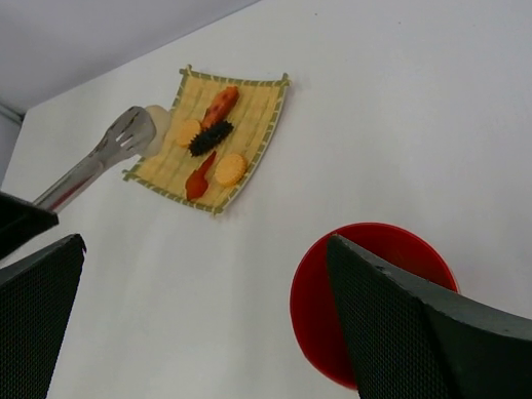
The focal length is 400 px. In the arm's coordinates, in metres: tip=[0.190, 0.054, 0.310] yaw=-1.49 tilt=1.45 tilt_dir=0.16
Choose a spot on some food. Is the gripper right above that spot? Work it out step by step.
Food: at (230, 169)
Spot straight below the gripper: (381, 350)
Error right in the picture ≈ -0.139 m
Error up in the picture ≈ 0.235 m
Picture right, in the arm's axes = (cos(yaw), sin(yaw)) = (cos(-1.49), sin(-1.49)) = (0.081, -0.997)
Picture up, in the arm's axes = (-sin(yaw), cos(yaw)) = (0.997, 0.081)
Move = error right · picture right + error up · picture up = -0.139 · (0.081, -0.997) + 0.235 · (0.997, 0.081) = (0.223, 0.158) m
Target = tip + move = (0.190, 0.054) + (0.223, 0.158) = (0.413, 0.212) m
Distance to move = √(0.223² + 0.158²) = 0.273 m
Lined up (within 0.02 m)? 0.273 ≥ 0.02, so no
